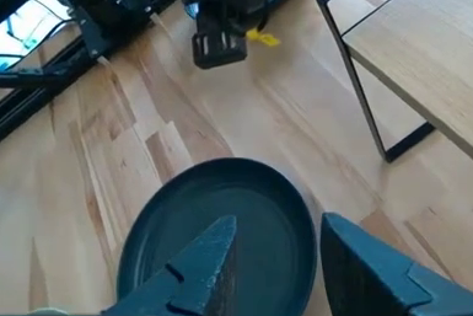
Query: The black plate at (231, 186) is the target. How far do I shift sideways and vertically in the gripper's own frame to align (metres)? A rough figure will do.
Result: You'd move 0.02m to the left and 0.11m down.
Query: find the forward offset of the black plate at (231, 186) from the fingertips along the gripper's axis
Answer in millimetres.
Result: Roughly 271mm ahead of the tips.
